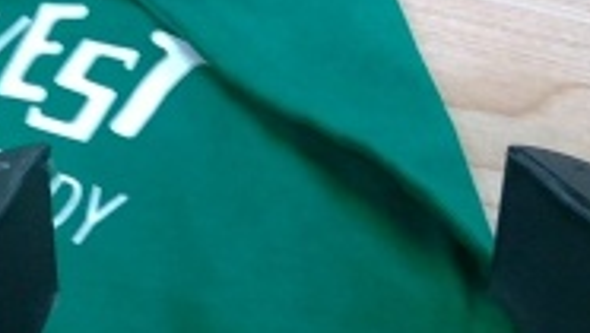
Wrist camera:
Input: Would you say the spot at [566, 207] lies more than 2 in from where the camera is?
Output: Yep
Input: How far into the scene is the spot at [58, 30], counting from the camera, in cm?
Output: Looks like 16 cm.
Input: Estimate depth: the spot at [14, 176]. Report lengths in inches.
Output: Maybe 3 in.
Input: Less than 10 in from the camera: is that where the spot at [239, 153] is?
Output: Yep
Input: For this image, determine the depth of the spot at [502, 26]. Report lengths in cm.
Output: Estimated at 17 cm.
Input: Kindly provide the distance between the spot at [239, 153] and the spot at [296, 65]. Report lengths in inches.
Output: Straight line: 1 in.
